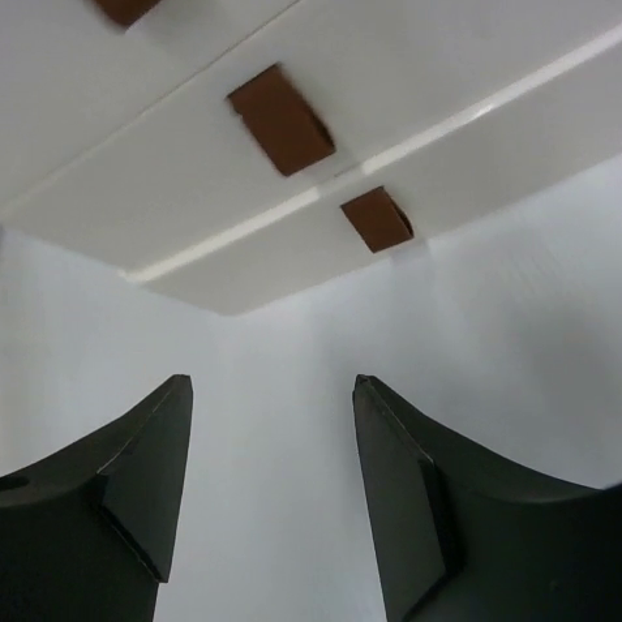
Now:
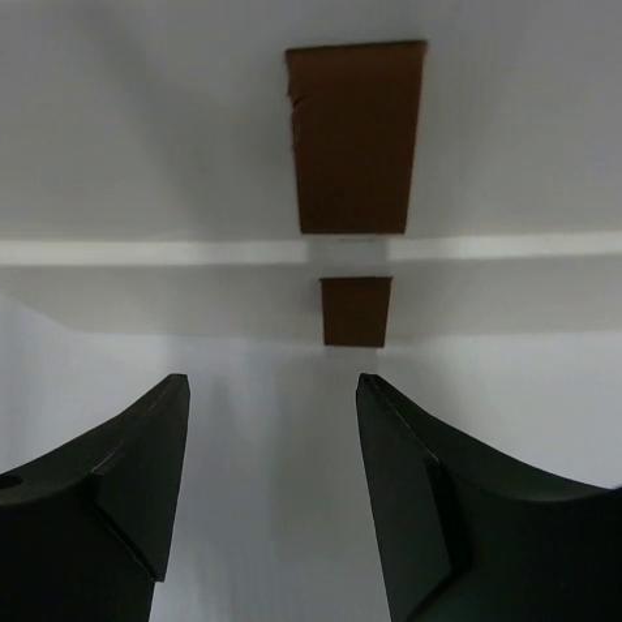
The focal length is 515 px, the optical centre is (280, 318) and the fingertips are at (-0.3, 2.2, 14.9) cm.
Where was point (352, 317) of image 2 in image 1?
[378, 227]
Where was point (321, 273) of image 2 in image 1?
[337, 202]
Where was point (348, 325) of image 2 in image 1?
[379, 234]
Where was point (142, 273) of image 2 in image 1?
[243, 247]
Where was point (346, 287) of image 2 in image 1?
[360, 206]
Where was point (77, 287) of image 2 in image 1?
[216, 277]
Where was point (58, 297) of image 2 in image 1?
[209, 291]
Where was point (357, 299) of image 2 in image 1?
[372, 211]
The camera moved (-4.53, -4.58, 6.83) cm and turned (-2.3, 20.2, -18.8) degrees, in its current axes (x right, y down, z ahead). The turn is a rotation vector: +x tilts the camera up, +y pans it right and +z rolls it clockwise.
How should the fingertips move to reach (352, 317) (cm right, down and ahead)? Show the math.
Match in image 1: (378, 227)
Lens distortion: small
Without the rotation = (378, 227) rotated by (2.3, -20.2, 18.8) degrees = (225, 214)
Parallax in x = 225 - 352 = -127 px
Pixels from centre = 225 - 280 = -55 px
Depth = (focal length * move right - pixels from centre * move ahead) / parallax = (515 * (-4.53) - (-55) * 6.83) / (-127) = (-2332.95 - (-375.65)) / (-127) = -1957.3 / (-127) = 15.4 cm
Right of the camera = (x - centre x) * depth / focal length = (352 - 280) * 15.4 / 515 = 2.2 cm
Down from the camera = (y - centre y) * depth / focal length = (317 - 318) * 15.4 / 515 = 0.0 cm
Offset = (right, down, depth) - fingertips = (2.2, 0.0, 15.4) - (-0.3, 2.2, 14.9) = (2.5, -2.2, 0.5) cm
Between the fingers? no
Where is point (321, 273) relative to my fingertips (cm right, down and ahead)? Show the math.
Match in image 1: (337, 202)
Lens distortion: small
Without the rotation = (337, 202) rotated by (2.3, -20.2, 18.8) degrees = (195, 174)
Parallax in x = 195 - 321 = -126 px
Pixels from centre = 195 - 280 = -85 px
Depth = (focal length * move right - pixels from centre * move ahead) / parallax = (515 * (-4.53) - (-85) * 6.83) / (-126) = (-2332.95 - (-580.55)) / (-126) = -1752.4 / (-126) = 13.9 cm
Right of the camera = (x - centre x) * depth / focal length = (321 - 280) * 13.9 / 515 = 1.1 cm
Down from the camera = (y - centre y) * depth / focal length = (273 - 318) * 13.9 / 515 = -1.2 cm
Offset = (right, down, depth) - fingertips = (1.1, -1.2, 13.9) - (-0.3, 2.2, 14.9) = (1.4, -3.4, -1.0) cm
Between the fingers? no
